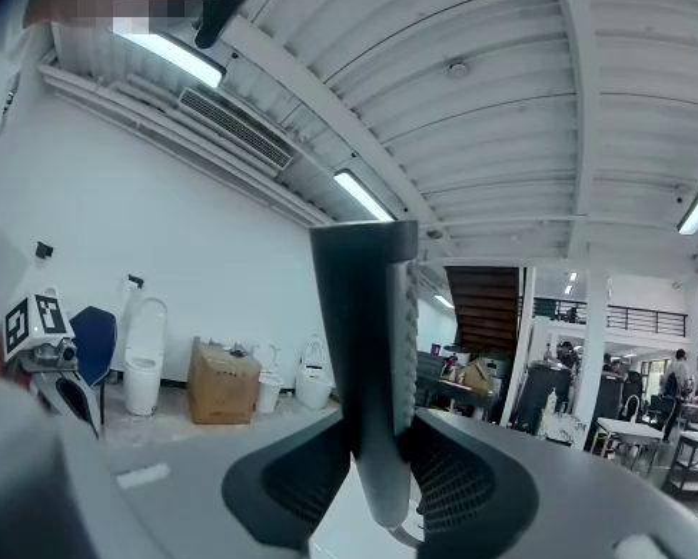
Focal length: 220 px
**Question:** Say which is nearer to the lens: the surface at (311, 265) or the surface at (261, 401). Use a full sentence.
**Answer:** Measured from the camera, the closer of the surface at (311, 265) and the surface at (261, 401) is the surface at (261, 401).

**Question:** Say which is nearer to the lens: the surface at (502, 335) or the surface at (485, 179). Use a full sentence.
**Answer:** Measured from the camera, the closer of the surface at (502, 335) and the surface at (485, 179) is the surface at (485, 179).

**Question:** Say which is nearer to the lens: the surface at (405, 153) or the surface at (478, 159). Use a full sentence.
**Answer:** Measured from the camera, the closer of the surface at (405, 153) and the surface at (478, 159) is the surface at (478, 159).

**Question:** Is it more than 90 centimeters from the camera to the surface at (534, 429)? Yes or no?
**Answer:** Yes.

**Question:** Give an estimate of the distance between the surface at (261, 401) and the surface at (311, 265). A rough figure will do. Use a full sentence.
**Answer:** The actual distance between the surface at (261, 401) and the surface at (311, 265) is close to 204 centimeters.

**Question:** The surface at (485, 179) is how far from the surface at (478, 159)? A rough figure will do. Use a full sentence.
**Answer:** As the crow flies, the surface at (478, 159) to the surface at (485, 179) is 26 centimeters.

